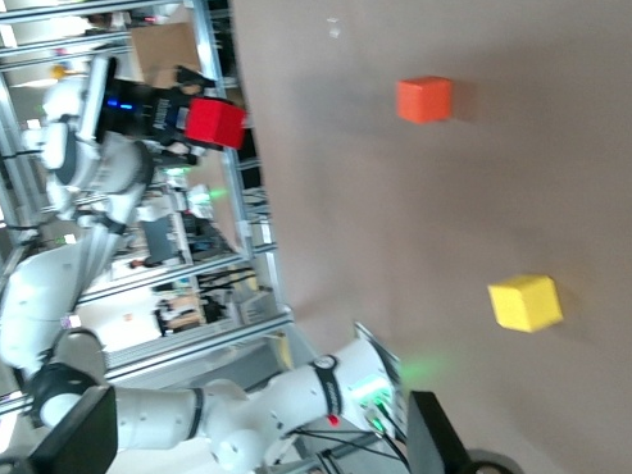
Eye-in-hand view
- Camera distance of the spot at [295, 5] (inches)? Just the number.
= 39.5
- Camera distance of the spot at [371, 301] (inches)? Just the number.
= 41.5
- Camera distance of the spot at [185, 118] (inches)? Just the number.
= 20.8
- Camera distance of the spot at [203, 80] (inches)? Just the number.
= 21.6
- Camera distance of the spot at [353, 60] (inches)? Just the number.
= 33.2
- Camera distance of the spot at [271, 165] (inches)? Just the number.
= 58.2
